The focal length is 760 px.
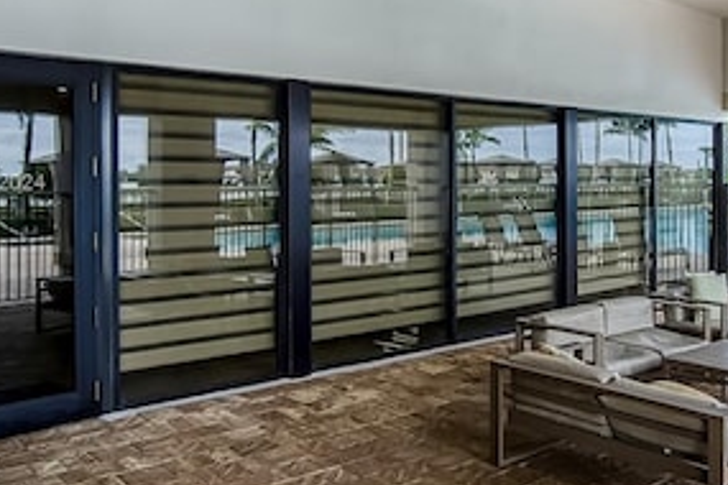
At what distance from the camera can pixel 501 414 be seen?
13.5 feet

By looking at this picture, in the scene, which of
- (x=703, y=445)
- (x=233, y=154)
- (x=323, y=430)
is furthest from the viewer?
(x=233, y=154)

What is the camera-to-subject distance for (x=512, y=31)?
7.21 metres

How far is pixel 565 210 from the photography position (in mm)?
7784

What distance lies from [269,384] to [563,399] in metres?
2.91

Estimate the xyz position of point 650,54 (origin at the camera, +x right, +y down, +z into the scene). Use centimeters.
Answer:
(340, -224, 844)

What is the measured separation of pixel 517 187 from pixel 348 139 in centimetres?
198

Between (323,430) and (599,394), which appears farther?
(323,430)

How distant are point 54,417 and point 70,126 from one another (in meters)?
1.85

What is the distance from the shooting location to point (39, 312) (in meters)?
5.46

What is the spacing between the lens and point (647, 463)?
3.38 m

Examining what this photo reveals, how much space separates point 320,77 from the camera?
6126 mm

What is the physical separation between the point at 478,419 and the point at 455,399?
0.51 m

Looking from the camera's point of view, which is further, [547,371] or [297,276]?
[297,276]

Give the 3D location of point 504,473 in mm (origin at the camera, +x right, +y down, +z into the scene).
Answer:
(766, 1226, 4072)

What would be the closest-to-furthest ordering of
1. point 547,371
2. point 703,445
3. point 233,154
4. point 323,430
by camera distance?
point 703,445
point 547,371
point 323,430
point 233,154

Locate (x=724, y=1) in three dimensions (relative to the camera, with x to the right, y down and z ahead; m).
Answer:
(4.38, -2.96, 8.41)

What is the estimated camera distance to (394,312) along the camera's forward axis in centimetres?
695

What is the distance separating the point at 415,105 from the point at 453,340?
7.22ft

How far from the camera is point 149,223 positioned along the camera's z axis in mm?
5782

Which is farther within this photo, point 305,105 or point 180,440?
point 305,105

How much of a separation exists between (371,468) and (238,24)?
3288mm

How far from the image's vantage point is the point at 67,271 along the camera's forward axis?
547cm
